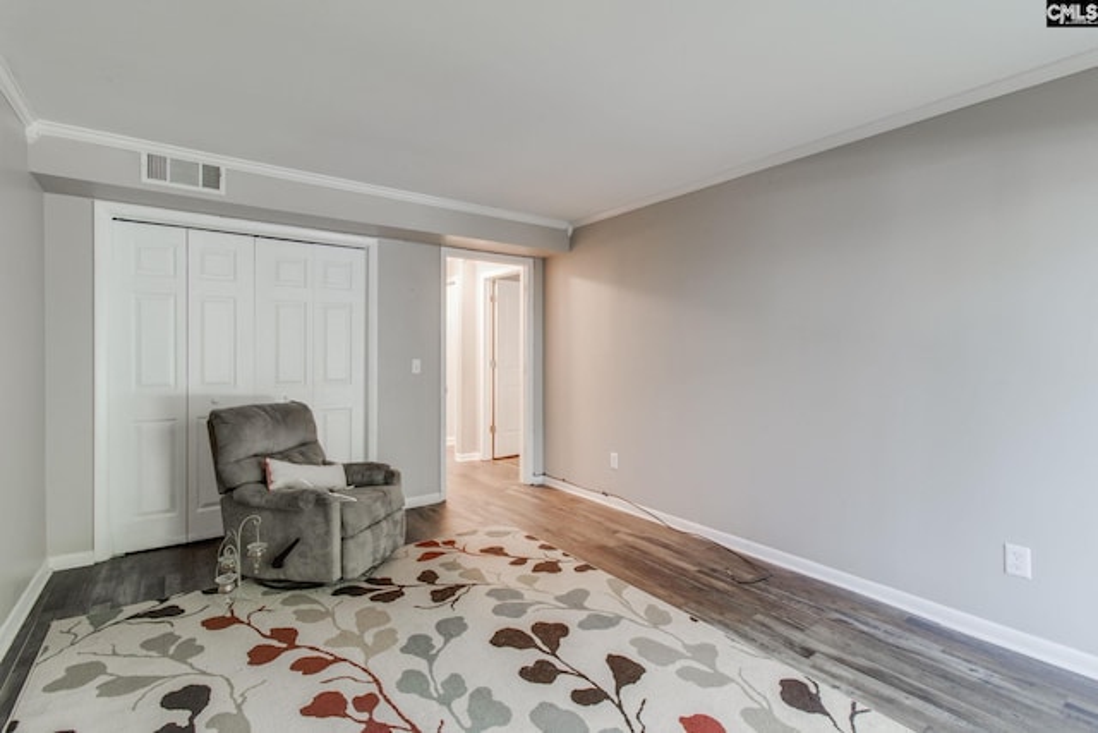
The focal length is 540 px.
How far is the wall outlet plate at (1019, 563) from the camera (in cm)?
235.5
